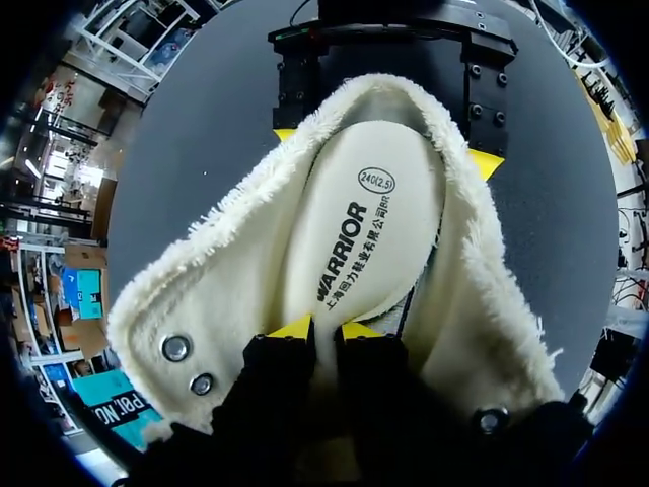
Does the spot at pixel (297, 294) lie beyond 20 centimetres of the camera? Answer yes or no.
No.
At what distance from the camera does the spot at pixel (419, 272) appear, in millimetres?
81 millimetres.
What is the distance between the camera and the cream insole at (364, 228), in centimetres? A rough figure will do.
9 centimetres.
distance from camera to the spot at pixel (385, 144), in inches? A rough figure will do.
3 inches.
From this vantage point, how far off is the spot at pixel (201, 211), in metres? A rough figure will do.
0.15 metres.
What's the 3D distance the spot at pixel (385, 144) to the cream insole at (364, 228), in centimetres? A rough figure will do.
4 centimetres.
